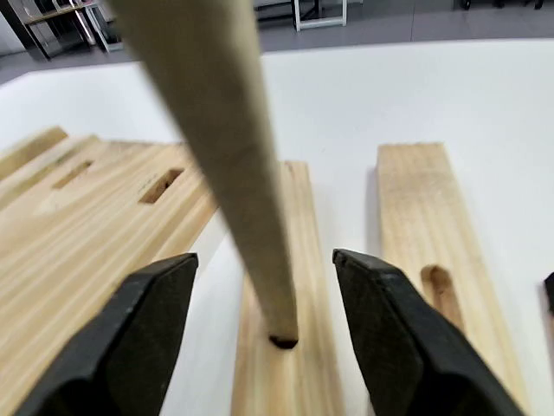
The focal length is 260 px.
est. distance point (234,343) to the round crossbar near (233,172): 0.101 m
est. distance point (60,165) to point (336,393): 0.297 m
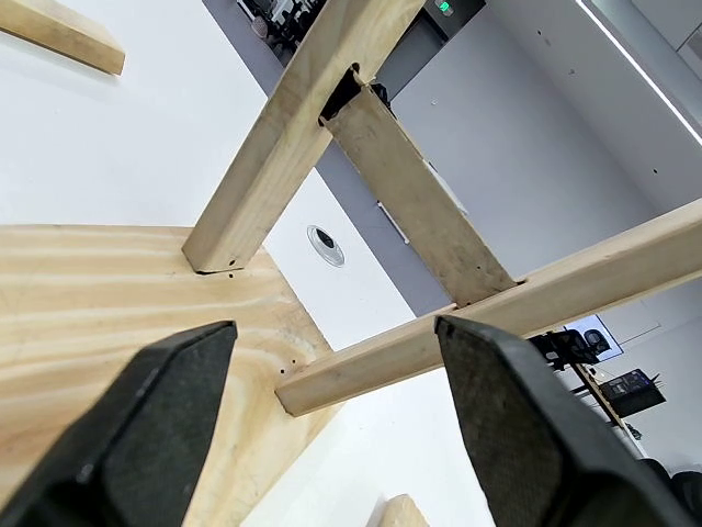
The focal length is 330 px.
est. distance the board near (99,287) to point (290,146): 0.096 m
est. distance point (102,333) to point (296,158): 0.107 m
